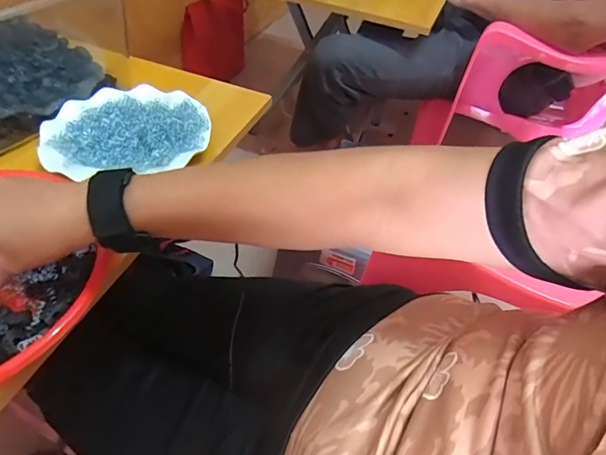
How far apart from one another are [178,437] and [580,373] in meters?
0.348

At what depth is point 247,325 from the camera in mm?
464

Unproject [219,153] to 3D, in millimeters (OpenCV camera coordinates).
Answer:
(-108, -96, 560)

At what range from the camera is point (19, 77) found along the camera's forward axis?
0.530 m

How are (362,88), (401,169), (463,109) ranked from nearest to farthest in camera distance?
(401,169) → (362,88) → (463,109)

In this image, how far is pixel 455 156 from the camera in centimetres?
28.0

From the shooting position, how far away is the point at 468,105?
1016 mm

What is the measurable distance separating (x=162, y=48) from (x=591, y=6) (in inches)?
45.01

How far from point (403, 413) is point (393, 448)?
23 millimetres

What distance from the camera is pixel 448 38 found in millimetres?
990

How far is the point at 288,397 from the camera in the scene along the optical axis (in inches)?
15.57

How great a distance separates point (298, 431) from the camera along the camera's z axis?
309mm

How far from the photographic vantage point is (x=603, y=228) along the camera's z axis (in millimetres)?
213

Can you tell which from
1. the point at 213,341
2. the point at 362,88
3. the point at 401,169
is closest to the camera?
the point at 401,169

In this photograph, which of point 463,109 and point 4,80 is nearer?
point 4,80

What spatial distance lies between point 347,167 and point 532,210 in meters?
0.116

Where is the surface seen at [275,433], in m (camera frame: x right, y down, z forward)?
(-0.024, 0.180, 0.378)

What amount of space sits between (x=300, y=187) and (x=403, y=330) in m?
0.146

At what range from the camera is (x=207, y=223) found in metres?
0.311

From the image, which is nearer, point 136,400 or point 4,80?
point 136,400

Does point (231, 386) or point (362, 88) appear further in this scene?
point (362, 88)

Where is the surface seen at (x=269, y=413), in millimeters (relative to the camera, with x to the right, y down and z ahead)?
(-30, 169, 394)

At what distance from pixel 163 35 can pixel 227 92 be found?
88.8 cm
